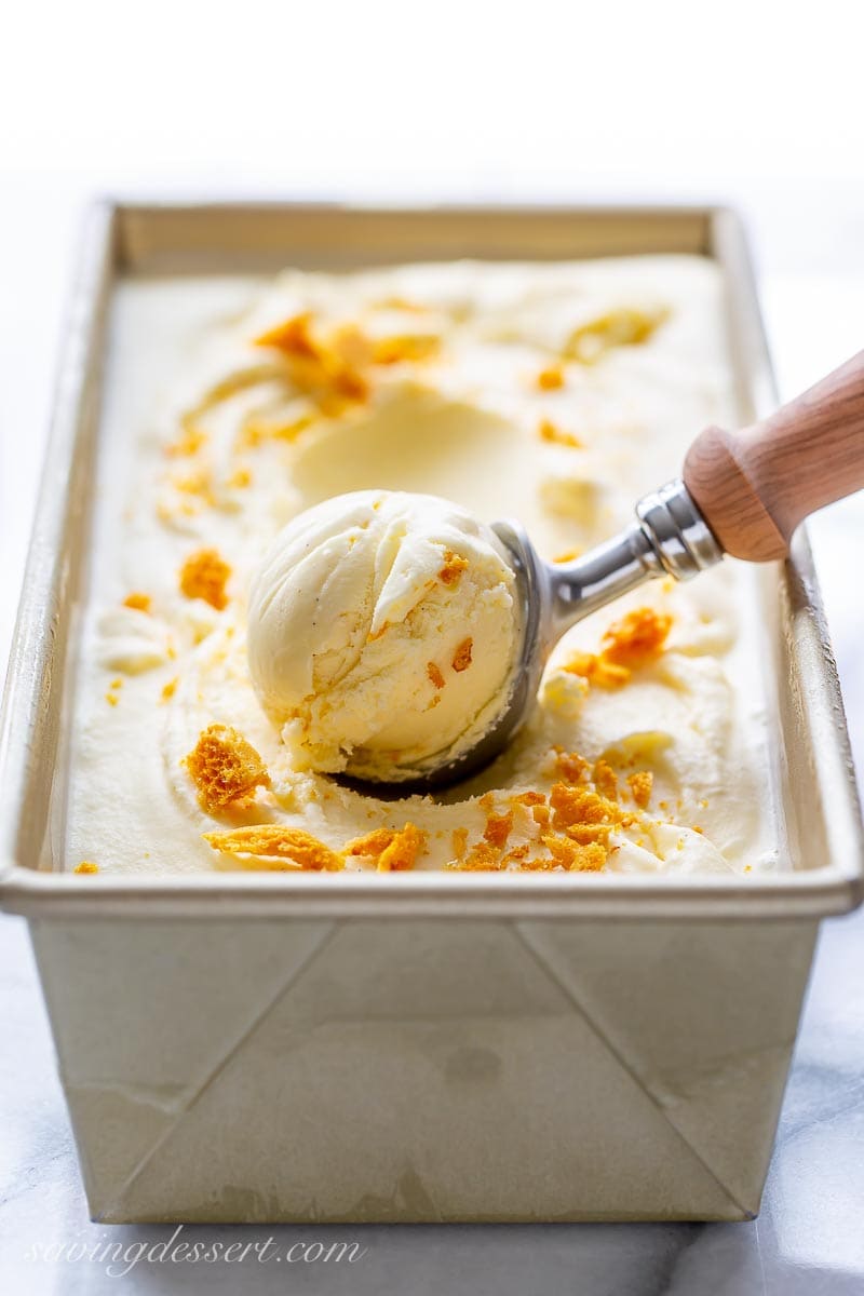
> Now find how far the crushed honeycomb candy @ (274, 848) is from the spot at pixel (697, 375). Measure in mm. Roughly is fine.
159 mm
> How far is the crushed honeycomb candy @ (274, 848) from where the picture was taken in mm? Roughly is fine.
380 mm
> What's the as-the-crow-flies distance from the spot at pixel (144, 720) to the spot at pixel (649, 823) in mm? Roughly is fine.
84 mm
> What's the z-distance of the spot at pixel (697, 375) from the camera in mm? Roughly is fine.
495 mm
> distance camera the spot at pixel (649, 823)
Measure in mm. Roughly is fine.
393 mm
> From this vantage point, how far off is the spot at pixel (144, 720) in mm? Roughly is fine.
417 mm
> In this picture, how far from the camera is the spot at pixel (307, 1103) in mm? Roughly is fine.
368 mm
